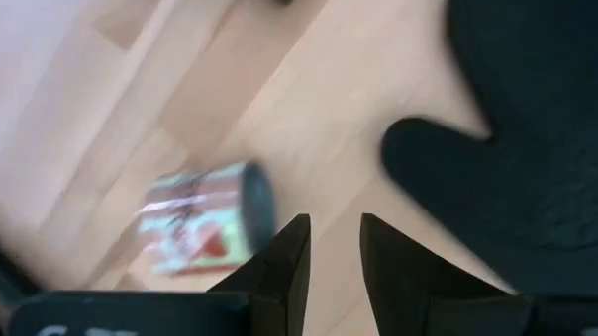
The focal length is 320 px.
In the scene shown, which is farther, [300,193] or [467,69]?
[300,193]

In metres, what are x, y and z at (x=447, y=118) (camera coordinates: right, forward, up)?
(0.092, 0.197, 0.031)

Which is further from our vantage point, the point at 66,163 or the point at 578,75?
the point at 66,163

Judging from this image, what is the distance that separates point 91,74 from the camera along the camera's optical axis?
23.3 cm

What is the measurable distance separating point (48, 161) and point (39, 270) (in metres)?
0.09

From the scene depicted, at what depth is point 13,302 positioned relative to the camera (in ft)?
0.78

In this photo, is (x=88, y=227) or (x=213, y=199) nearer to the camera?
(x=213, y=199)

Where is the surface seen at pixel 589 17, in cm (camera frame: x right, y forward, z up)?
(15.6, 16.9, 8.1)

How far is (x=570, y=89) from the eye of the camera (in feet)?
0.57

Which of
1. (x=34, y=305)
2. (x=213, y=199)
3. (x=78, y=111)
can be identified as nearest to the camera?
(x=34, y=305)

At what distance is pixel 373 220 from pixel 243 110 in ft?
0.47

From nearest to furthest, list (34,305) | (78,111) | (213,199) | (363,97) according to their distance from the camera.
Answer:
(34,305) → (213,199) → (363,97) → (78,111)

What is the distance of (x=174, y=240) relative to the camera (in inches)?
6.64

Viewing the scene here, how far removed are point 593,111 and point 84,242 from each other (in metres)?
0.35

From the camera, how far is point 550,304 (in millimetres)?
34

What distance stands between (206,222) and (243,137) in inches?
2.90

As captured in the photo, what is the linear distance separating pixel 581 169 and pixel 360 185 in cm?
12.3

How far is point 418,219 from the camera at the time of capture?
205 mm

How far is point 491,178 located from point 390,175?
0.188 feet

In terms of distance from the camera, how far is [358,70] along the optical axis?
0.665ft

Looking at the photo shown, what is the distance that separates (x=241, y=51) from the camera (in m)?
0.21

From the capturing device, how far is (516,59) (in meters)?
0.18

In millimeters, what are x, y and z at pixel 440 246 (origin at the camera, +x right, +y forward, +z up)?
(91, 204, -51)
